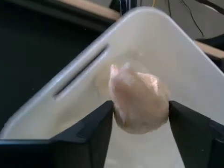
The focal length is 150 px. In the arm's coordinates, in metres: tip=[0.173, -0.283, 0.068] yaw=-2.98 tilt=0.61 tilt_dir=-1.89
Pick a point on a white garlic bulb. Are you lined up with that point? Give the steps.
White garlic bulb: pixel (137, 100)
Spot straight below the gripper: (144, 110)
Gap right in the picture ≈ -0.007 m
Gap up in the picture ≈ 0.006 m
Picture right, in the arm's axes = (cos(yaw), sin(yaw)) = (cos(-2.98), sin(-2.98)) = (-0.987, -0.161)
Picture up, in the arm's axes = (-sin(yaw), cos(yaw)) = (0.161, -0.987)
Move = gap right · picture right + gap up · picture up = -0.007 · (-0.987, -0.161) + 0.006 · (0.161, -0.987) = (0.008, -0.005) m
Goal = tip + move = (0.173, -0.283) + (0.008, -0.005) = (0.181, -0.288) m
Length of the move = √(0.008² + (-0.005)²) = 0.009 m
Lined up (within 0.02 m)? 0.009 < 0.02, so yes
